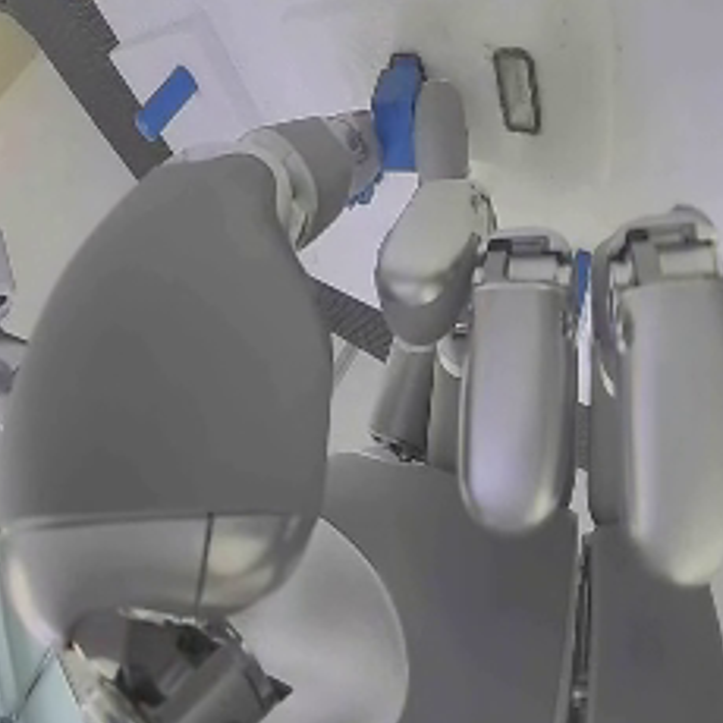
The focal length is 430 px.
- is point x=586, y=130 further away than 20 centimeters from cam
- No
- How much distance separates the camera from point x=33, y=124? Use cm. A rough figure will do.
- Point x=33, y=124 sits about 93 centimeters away.
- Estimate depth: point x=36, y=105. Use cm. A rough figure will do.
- Around 92 centimeters.
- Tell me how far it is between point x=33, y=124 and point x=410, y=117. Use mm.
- That's roughly 1345 millimeters.
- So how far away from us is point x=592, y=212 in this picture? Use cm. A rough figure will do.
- Estimated at 13 centimeters.
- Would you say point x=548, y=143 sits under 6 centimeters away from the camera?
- No
